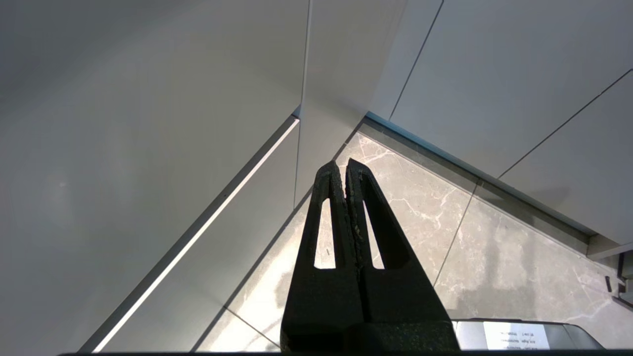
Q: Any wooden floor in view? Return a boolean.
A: False
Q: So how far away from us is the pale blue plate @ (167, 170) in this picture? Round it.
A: No pale blue plate in view
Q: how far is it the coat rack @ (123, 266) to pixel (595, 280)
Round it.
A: Not in the image
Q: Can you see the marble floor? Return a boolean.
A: True
